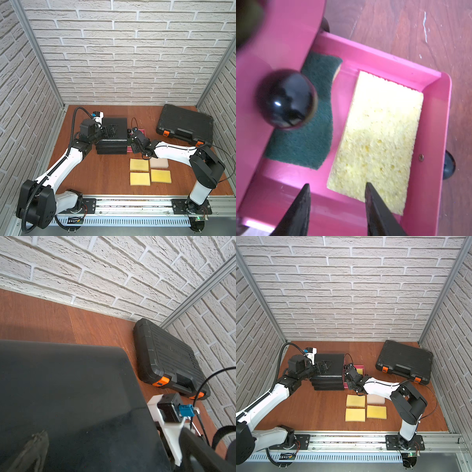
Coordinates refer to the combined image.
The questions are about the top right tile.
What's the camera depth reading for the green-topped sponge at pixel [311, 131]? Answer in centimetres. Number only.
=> 12.3
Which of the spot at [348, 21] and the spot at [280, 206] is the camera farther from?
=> spot at [348, 21]
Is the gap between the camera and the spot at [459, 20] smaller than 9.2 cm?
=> No
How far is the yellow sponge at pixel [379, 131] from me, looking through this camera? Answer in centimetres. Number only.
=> 14.2
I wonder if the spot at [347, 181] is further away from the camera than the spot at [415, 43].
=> No
